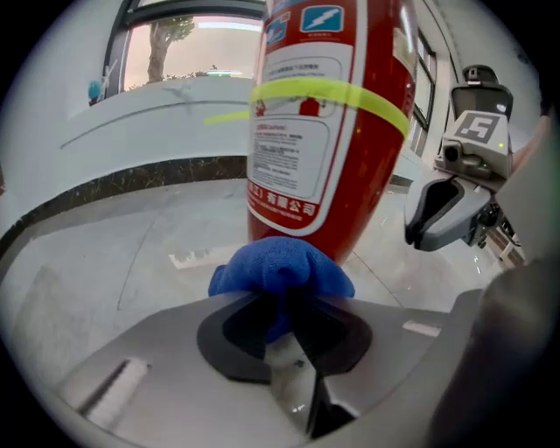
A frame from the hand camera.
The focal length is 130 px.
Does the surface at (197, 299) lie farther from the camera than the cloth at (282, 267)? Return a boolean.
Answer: true
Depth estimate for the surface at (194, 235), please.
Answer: The surface at (194, 235) sits about 228 mm away.
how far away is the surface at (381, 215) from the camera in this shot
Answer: Close to 398 mm.
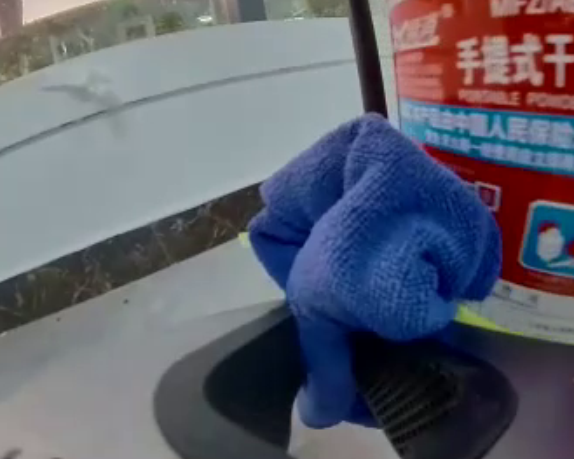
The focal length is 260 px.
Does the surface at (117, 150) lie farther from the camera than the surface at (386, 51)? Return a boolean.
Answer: false
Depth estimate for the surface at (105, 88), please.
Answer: The surface at (105, 88) sits about 328 mm away.
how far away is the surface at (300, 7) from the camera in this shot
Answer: Close to 686 mm.
